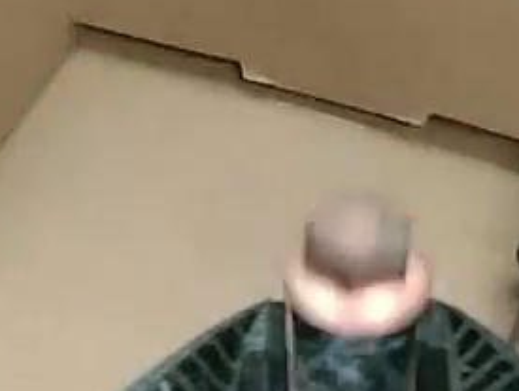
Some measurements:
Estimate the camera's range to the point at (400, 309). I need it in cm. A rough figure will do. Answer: 11 cm.
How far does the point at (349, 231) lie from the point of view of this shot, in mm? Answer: 106 mm.
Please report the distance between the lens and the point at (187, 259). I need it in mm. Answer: 199 mm.
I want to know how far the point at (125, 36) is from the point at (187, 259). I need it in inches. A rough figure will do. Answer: 3 in.
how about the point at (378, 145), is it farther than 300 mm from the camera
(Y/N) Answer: N.
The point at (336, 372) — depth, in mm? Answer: 109 mm.
